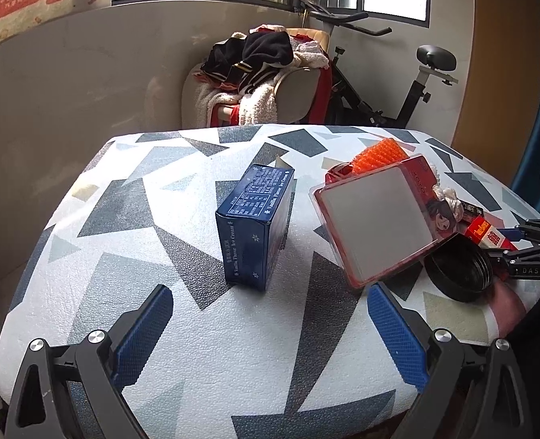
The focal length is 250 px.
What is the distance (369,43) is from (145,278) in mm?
1599

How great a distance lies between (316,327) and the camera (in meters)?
0.183

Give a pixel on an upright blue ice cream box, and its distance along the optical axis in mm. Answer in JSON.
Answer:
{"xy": [256, 227], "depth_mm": 165}

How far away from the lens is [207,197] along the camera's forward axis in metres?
0.319

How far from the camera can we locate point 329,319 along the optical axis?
18.8 centimetres

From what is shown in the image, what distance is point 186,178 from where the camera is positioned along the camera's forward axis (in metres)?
0.356

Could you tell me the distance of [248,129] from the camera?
1.771 feet

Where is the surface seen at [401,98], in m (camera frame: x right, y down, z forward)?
(0.758, -0.693, 1.147)

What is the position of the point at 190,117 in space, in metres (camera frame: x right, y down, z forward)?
(-0.375, -0.478, 1.052)

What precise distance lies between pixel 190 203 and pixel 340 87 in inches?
46.89

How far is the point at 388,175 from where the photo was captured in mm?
234

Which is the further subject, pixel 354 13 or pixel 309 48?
pixel 354 13

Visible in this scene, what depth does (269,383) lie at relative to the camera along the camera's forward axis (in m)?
0.146

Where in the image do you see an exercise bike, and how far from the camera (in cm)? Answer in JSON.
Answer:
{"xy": [411, 105], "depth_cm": 94.6}

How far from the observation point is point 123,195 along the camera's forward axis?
31.4cm

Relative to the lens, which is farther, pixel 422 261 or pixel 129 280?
pixel 422 261

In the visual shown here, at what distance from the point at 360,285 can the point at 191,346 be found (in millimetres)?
150

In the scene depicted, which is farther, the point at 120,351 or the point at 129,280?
the point at 129,280

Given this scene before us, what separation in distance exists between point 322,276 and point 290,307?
1.82 inches
